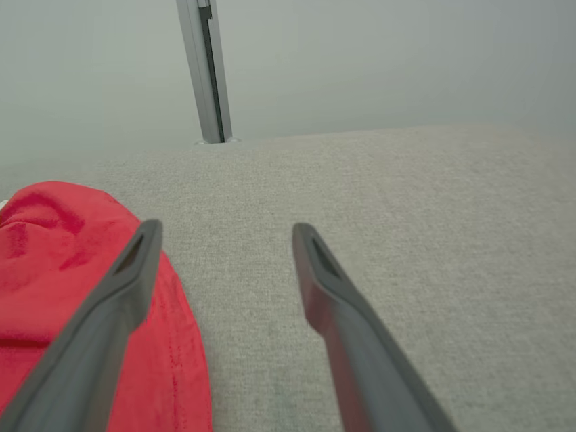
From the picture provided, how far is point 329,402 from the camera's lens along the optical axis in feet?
0.508

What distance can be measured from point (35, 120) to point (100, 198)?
57.2 cm

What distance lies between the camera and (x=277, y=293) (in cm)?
19.9

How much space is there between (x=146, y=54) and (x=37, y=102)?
265mm

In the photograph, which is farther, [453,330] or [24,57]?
[24,57]

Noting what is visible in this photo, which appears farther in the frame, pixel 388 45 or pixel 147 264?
pixel 388 45

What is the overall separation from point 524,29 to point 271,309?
66.1cm

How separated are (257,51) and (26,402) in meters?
0.625

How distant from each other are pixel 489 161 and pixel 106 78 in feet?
2.045

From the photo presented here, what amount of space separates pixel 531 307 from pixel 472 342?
0.044 m

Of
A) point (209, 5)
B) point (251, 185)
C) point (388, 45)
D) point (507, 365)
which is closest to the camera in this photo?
point (507, 365)

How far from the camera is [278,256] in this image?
22.3 cm

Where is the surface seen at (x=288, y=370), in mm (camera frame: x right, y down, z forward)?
(0, 76, 165)

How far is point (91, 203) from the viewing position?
233 millimetres

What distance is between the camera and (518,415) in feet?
0.501

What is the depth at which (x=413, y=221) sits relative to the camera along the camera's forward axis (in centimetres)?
25.4

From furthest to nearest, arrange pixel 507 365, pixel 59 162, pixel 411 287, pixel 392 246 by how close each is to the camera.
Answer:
pixel 59 162 → pixel 392 246 → pixel 411 287 → pixel 507 365

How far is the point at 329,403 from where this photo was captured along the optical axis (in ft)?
0.507

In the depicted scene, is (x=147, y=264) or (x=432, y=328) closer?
(x=147, y=264)

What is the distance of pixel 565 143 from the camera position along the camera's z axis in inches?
14.04

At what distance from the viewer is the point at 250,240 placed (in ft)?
0.771

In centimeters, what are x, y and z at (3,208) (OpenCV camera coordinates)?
(-23.1, -0.6, 23.3)

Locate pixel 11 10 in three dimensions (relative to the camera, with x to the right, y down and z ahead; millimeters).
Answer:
(-490, -371, 498)
